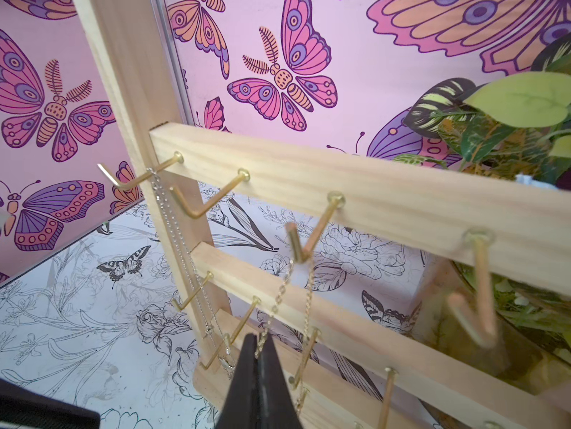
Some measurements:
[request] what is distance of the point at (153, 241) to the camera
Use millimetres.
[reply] Approximately 425 mm.
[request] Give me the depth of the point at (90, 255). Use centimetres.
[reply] Approximately 40 cm.
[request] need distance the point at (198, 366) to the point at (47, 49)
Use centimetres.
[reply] Approximately 54 cm.
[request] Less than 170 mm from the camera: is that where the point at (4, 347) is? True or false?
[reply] False.
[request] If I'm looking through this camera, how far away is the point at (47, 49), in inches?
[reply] Approximately 14 in.
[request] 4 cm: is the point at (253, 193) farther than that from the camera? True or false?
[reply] True.
